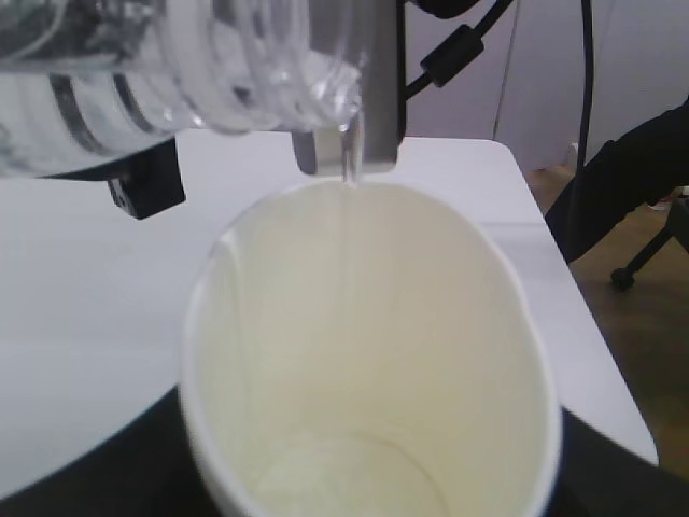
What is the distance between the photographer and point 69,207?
0.427 m

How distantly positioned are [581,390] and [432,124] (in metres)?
1.507

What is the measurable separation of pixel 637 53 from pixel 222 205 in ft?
5.183

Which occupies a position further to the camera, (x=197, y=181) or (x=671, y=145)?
(x=671, y=145)

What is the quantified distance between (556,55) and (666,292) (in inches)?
29.25

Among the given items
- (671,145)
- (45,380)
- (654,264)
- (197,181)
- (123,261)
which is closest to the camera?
(45,380)

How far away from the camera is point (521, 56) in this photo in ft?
5.189

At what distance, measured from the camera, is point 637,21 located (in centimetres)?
152.1

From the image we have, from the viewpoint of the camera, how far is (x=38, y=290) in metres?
0.340

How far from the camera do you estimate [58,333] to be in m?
0.309

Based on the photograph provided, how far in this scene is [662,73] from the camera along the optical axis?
1604mm

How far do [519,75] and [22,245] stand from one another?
1533 millimetres

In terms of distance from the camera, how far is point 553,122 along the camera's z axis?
169.5cm

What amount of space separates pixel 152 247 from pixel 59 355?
10.7cm

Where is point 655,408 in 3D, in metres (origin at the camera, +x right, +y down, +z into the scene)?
(0.593, 0.321, 1.022)

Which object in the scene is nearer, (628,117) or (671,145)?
(671,145)

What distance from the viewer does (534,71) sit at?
5.265 feet

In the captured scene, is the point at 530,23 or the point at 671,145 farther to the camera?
the point at 530,23

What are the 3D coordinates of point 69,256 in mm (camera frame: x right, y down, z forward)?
(-191, 11, 370)

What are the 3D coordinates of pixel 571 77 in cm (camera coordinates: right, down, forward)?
(68.4, -49.5, 161.2)

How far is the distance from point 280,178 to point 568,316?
266mm

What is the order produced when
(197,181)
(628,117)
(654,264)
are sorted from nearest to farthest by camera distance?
(197,181) → (654,264) → (628,117)

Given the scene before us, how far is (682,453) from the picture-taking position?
941 mm
